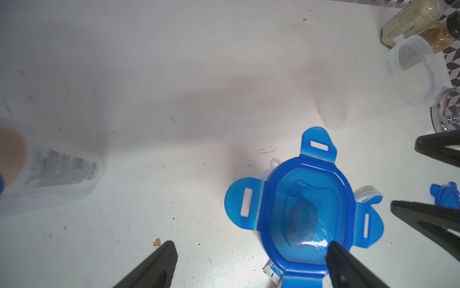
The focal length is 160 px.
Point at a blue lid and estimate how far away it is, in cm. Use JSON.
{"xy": [305, 212], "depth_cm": 12.8}
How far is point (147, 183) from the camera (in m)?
0.23
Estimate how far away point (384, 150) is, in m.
0.36
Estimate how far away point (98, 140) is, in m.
0.22
